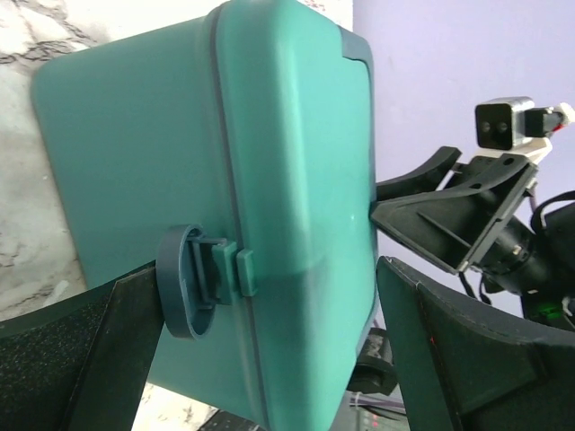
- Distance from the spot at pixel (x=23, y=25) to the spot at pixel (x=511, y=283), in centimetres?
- 39.8 cm
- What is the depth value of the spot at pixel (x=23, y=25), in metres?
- 0.183 m
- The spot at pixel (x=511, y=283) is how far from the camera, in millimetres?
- 316 mm
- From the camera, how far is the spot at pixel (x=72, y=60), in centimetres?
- 17.0 cm
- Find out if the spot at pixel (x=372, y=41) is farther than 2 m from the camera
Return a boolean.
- false
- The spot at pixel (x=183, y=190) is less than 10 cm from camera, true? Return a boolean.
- false
